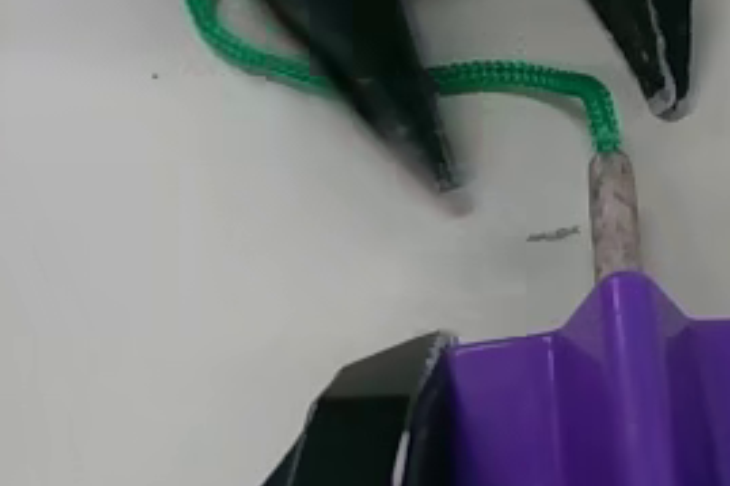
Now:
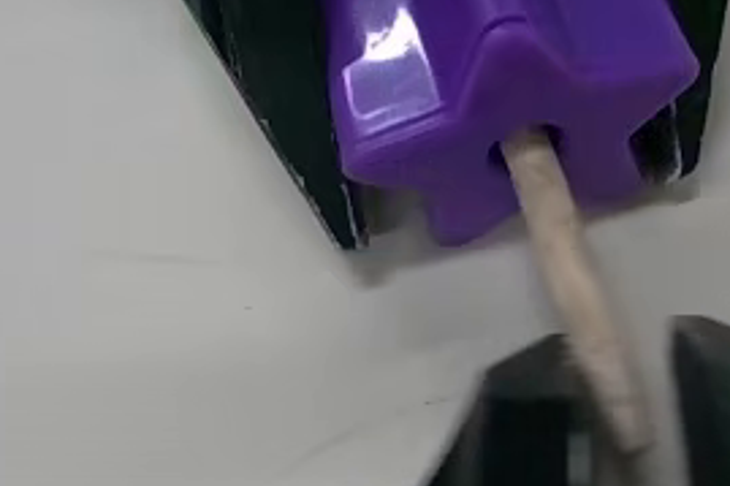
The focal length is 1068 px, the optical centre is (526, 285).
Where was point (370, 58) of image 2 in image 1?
moved
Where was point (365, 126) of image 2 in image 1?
moved
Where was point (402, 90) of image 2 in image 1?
moved
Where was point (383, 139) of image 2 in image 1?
moved
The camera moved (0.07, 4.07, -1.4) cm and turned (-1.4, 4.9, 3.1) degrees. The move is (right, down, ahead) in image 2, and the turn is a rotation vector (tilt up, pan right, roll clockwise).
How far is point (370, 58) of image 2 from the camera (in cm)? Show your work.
Match in image 1: it moved, so can't triangulate
Depth by eye ≈ 9.7 cm
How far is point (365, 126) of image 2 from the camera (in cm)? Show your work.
Match in image 1: it moved, so can't triangulate
Depth by eye ≈ 9.5 cm
